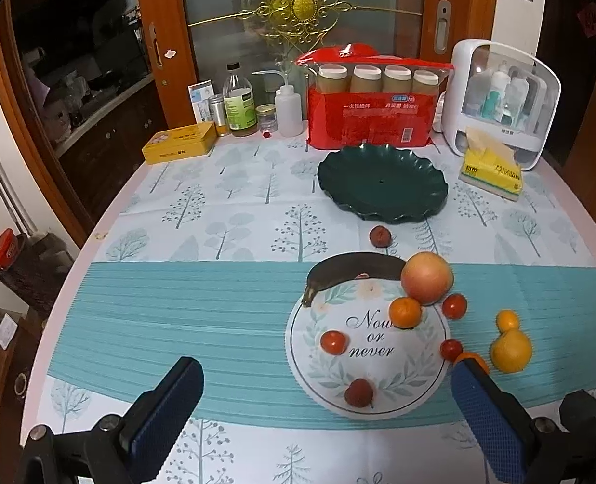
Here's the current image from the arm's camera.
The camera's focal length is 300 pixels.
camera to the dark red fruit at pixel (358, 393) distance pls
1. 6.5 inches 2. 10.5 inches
2. 10.5 inches
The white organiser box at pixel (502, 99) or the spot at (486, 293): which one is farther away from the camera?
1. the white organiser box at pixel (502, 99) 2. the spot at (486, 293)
1. the white organiser box at pixel (502, 99)
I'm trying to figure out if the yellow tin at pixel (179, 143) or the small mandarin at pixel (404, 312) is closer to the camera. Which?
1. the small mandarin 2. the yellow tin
1. the small mandarin
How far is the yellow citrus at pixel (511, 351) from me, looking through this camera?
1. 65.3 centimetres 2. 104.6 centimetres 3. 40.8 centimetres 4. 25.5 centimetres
4. 25.5 centimetres
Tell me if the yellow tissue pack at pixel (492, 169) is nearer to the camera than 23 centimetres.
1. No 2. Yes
1. No
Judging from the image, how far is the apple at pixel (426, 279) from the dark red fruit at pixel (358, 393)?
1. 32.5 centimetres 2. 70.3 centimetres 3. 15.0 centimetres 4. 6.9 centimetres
3. 15.0 centimetres
